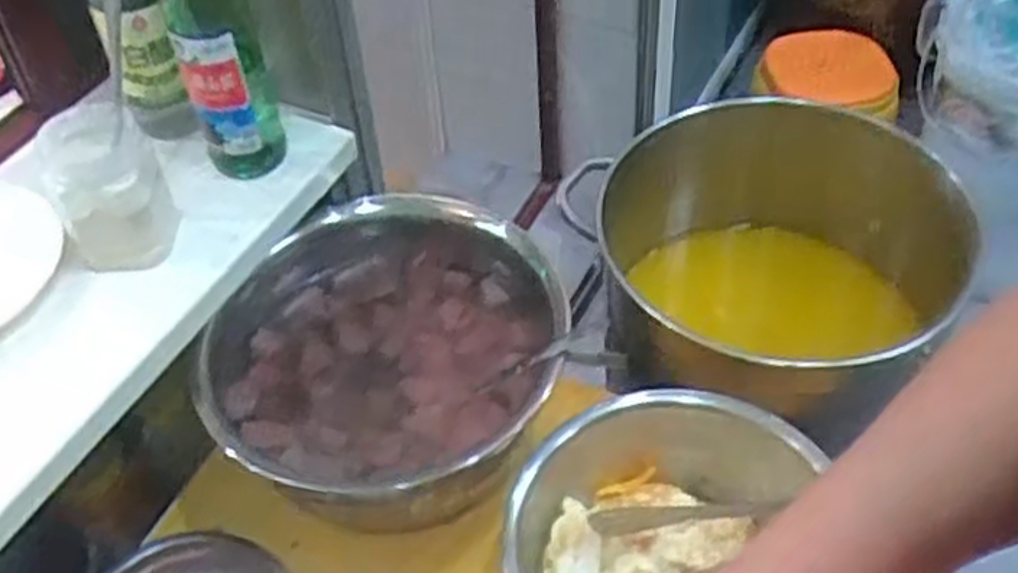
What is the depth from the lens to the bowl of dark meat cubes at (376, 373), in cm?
85.1
